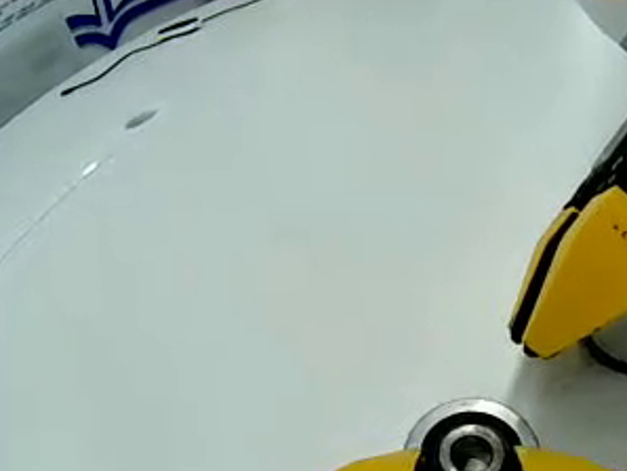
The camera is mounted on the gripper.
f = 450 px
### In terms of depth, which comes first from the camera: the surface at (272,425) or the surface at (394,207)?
surface at (272,425)

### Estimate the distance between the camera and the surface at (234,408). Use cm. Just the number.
17.3

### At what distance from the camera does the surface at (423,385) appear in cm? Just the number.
15.8

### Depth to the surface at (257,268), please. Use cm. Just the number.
23.2

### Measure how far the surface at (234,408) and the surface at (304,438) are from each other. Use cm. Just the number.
3.4

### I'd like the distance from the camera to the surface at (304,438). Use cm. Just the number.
15.6

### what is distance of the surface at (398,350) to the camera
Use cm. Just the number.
17.4

